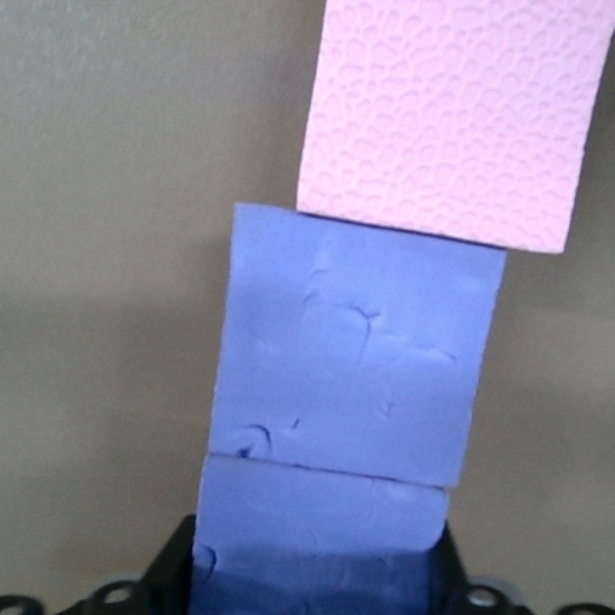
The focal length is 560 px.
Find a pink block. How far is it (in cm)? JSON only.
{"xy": [455, 116], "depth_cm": 11.0}
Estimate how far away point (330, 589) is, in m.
0.130
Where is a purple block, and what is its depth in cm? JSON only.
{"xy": [354, 351], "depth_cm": 12.3}
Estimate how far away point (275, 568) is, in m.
0.129
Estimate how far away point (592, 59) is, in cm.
11.0
